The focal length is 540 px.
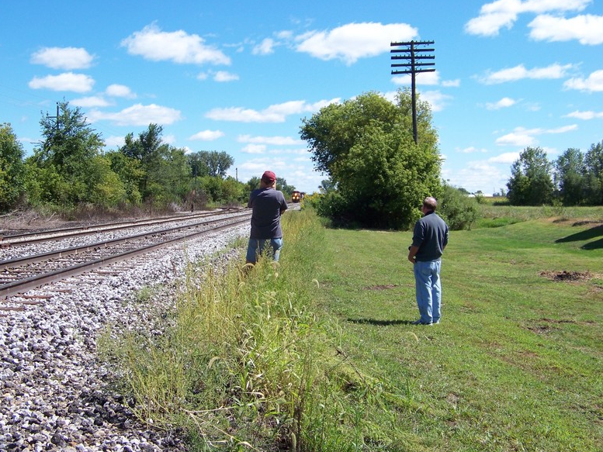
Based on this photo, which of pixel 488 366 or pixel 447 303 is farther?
pixel 447 303

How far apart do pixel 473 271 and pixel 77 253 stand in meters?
10.8

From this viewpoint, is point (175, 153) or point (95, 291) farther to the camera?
point (175, 153)

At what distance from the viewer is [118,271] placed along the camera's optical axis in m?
10.7

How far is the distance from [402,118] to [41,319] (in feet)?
203

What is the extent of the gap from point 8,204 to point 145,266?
66.6 feet

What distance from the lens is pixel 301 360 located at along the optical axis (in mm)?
4596

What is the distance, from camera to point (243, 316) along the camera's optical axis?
566 centimetres

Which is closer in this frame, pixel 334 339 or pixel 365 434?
pixel 365 434

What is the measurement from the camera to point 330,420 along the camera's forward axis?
12.6 feet

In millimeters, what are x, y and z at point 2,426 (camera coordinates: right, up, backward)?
(-2078, -1398, -3767)

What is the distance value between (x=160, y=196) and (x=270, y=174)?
48.8m

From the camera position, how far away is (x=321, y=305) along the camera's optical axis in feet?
29.9

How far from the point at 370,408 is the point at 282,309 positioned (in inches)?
68.9

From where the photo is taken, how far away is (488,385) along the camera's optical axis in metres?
5.39

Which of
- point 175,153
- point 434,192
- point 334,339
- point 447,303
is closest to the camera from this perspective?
point 334,339

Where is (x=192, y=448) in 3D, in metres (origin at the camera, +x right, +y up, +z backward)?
(-0.75, -1.53, -3.74)

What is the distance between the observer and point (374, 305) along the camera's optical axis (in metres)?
9.49

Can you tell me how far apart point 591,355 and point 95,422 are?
229 inches

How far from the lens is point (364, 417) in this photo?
4.29 metres

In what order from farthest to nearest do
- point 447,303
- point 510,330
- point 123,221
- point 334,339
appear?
point 123,221 → point 447,303 → point 510,330 → point 334,339

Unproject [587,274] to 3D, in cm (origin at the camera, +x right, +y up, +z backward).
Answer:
(751, -126, -1424)

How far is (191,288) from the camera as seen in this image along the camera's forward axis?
5.94 meters
